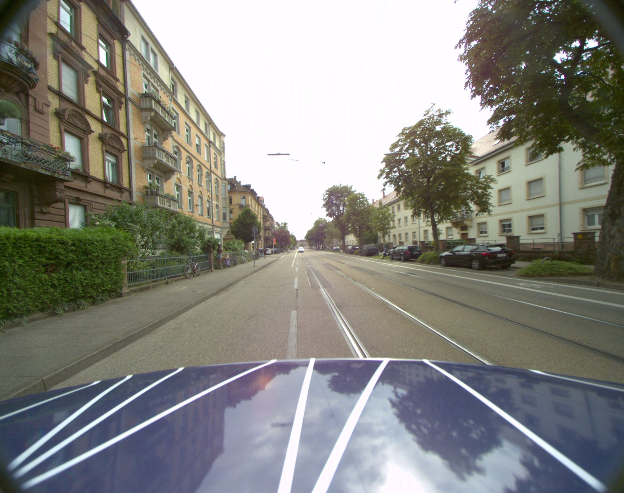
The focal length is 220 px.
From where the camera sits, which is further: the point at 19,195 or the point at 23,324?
the point at 19,195

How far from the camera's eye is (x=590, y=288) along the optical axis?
6892 millimetres

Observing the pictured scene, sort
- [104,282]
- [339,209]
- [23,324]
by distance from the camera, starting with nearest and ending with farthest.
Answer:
[23,324] → [104,282] → [339,209]

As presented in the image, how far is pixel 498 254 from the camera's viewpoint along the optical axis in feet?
36.6

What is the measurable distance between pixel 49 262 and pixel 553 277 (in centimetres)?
1568

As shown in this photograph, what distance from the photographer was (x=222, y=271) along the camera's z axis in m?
15.5

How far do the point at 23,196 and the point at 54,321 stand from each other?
347 inches

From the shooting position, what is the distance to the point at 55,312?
521 centimetres

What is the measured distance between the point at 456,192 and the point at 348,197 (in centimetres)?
2317

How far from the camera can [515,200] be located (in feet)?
66.7

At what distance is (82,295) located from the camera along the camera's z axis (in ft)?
19.2

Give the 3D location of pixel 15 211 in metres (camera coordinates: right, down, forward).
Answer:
(-12.66, -1.59, 9.33)

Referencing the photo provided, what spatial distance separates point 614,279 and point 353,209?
1177 inches

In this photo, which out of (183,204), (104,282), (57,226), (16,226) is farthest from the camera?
(183,204)

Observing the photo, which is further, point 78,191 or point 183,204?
point 183,204

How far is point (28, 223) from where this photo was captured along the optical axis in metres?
9.65

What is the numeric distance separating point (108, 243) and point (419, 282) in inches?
425

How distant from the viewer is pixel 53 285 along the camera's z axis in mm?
5148

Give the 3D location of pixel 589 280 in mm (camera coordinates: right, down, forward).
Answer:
(9735, 1097, 7726)

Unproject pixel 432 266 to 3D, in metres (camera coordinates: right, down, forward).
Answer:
(8.25, 1.23, 15.12)

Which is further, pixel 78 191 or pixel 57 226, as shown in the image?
pixel 78 191

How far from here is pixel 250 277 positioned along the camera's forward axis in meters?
13.9

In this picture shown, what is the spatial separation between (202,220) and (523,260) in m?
30.2
